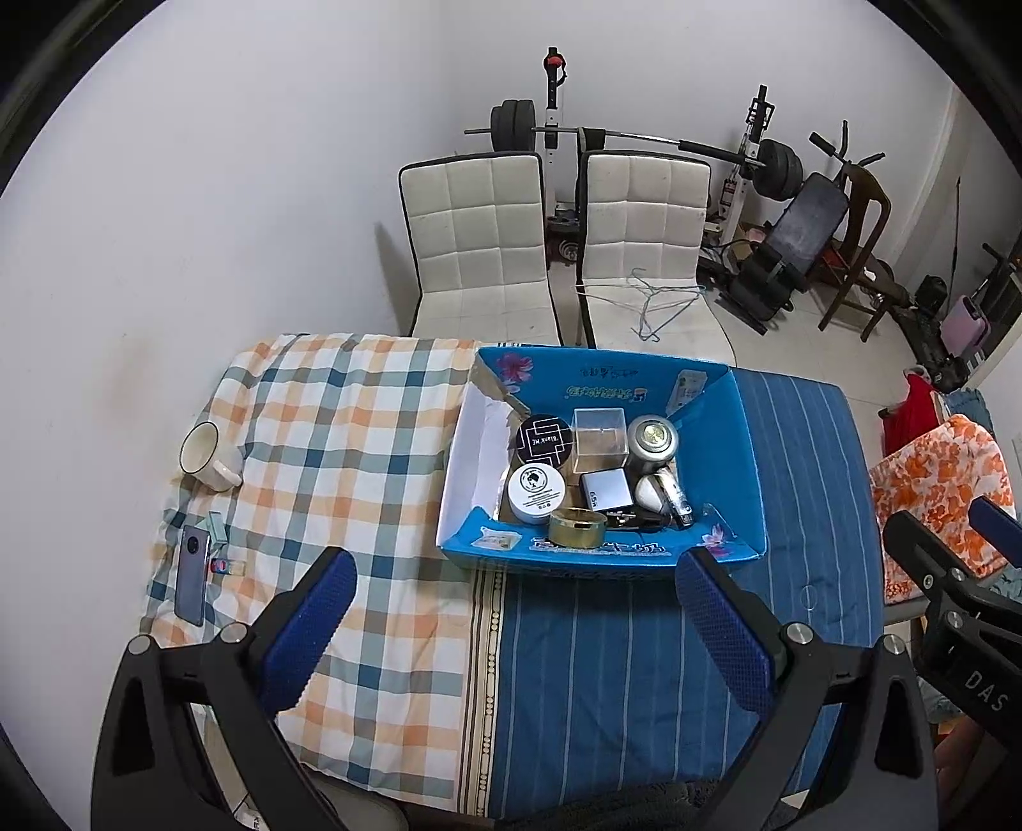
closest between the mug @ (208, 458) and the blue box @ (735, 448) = blue box
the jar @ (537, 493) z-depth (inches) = 18.0
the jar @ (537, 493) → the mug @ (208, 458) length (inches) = 20.4
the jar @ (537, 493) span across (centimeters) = 6.8
